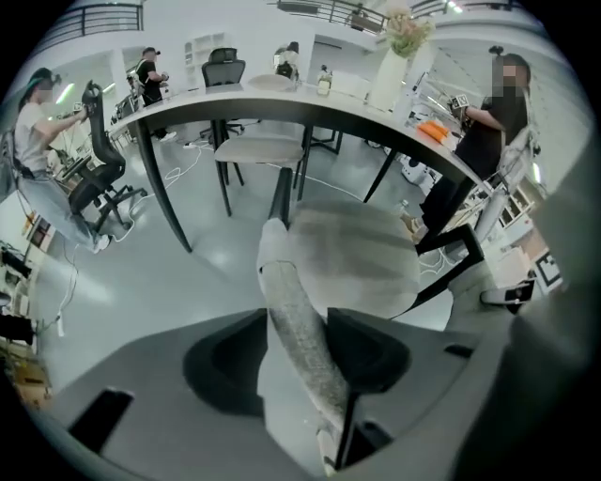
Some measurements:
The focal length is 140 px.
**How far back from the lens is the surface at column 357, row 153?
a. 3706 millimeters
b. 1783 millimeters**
b

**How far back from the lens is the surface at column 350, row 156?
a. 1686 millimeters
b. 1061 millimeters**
a

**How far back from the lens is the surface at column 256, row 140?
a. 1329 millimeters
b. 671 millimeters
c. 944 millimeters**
b

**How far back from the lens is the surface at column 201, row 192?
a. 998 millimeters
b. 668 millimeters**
a

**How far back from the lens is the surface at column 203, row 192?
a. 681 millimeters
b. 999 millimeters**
b

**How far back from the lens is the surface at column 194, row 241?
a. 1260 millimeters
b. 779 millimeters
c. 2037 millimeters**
b

